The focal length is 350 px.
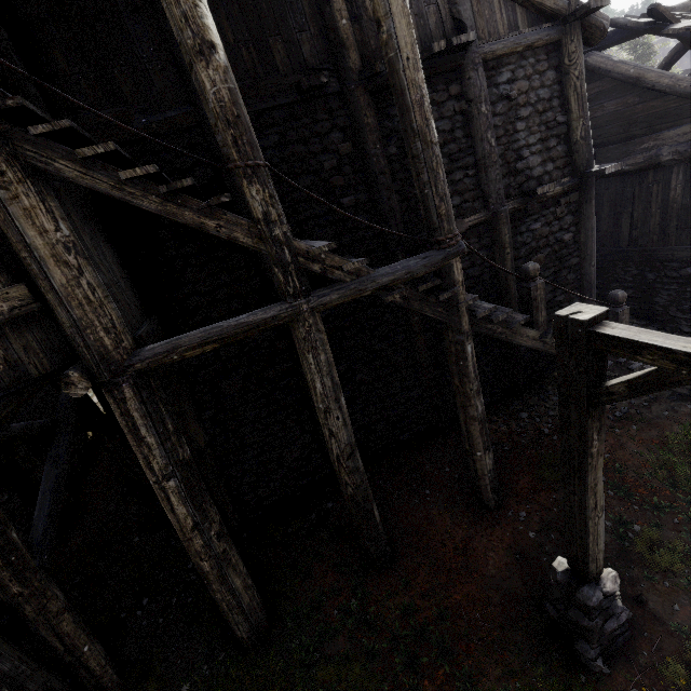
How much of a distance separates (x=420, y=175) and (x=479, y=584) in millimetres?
6411

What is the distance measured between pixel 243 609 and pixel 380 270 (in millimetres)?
5587

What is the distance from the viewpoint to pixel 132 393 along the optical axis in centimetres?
414

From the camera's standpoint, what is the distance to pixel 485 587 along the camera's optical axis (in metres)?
5.61

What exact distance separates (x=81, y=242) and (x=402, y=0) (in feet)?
15.4

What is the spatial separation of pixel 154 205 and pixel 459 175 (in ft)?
19.2

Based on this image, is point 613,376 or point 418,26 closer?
point 418,26

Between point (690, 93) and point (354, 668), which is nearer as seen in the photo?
point (354, 668)

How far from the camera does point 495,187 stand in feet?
23.6

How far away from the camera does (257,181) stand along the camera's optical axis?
13.0 feet

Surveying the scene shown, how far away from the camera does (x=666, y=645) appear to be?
450cm

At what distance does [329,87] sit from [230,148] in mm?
3181

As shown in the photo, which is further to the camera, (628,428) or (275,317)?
(628,428)

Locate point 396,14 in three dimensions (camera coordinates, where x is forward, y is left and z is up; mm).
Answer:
(3977, -590, 3809)

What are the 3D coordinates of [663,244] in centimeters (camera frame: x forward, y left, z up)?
(945, -870, 276)

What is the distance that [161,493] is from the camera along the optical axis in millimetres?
4566

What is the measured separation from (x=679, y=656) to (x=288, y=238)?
23.7 feet

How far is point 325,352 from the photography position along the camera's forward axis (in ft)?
15.7

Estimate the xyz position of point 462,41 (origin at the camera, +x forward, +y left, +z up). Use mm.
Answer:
(5965, -2022, 5247)

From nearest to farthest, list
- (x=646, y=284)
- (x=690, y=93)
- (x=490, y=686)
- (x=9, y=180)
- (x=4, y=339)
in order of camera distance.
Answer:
(x=9, y=180), (x=4, y=339), (x=490, y=686), (x=690, y=93), (x=646, y=284)

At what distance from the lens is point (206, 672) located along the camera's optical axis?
17.8 ft

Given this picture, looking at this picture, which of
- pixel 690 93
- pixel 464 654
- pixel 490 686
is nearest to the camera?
pixel 490 686

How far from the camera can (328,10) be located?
5.57 meters
